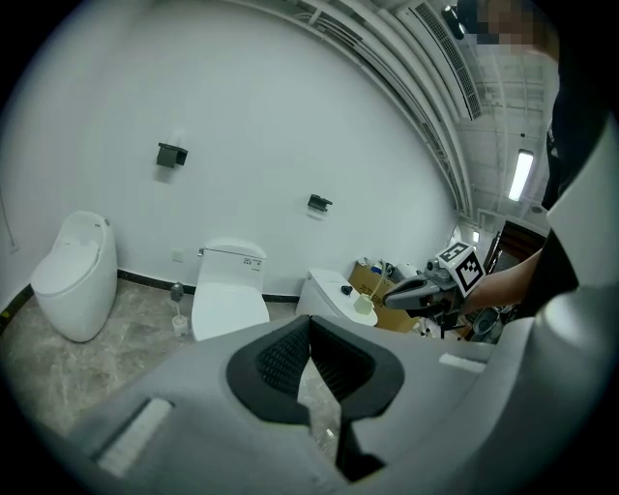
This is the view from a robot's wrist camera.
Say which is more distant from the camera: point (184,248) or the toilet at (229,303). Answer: point (184,248)
